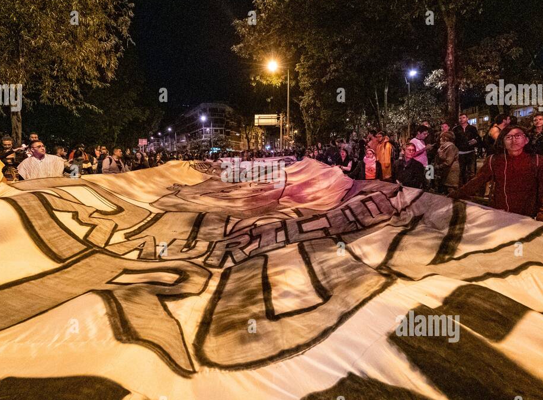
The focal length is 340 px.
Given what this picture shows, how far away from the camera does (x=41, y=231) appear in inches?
139

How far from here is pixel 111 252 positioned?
3829 mm

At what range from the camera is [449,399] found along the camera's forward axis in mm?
1755

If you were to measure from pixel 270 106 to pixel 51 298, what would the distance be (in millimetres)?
44300

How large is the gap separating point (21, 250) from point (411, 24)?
15.1 meters

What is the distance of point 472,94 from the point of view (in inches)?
2070

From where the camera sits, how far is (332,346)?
209cm

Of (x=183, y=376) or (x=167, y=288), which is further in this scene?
(x=167, y=288)

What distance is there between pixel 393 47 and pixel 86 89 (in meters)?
15.4

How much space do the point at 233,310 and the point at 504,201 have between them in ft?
13.1

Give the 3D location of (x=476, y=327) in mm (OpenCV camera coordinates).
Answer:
(1254, 782, 2137)

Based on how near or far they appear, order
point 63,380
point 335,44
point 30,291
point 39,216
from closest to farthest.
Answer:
point 63,380 → point 30,291 → point 39,216 → point 335,44

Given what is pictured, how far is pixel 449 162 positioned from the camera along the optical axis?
7.89m

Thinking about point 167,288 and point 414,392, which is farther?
point 167,288

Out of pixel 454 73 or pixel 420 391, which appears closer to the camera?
pixel 420 391

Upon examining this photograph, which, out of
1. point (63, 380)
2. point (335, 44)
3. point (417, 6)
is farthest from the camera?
point (335, 44)

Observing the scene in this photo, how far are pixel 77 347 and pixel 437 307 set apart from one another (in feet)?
7.57

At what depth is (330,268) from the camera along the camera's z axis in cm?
313

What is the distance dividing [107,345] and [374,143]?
29.7 ft

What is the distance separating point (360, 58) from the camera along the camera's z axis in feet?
48.9

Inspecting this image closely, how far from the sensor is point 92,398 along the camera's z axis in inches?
64.8

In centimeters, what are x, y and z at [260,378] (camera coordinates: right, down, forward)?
(-7, 104, 196)

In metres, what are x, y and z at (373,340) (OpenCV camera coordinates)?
(0.61, 0.85, 2.06)
